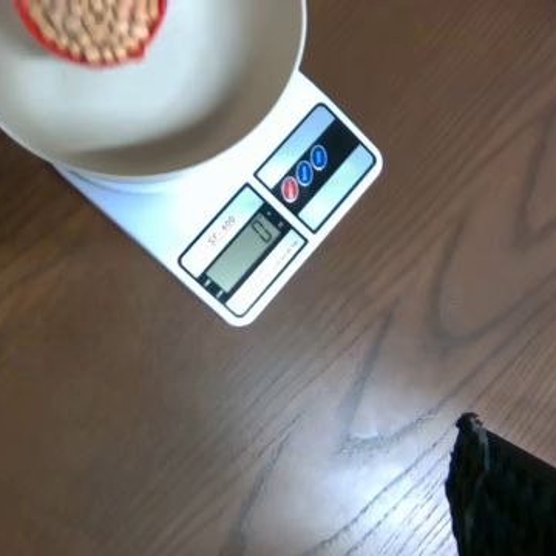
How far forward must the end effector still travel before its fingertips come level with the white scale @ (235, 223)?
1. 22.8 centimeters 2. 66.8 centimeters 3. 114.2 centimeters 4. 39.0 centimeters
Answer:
1
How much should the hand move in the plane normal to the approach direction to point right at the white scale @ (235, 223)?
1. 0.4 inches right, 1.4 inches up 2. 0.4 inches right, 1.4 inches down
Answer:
2
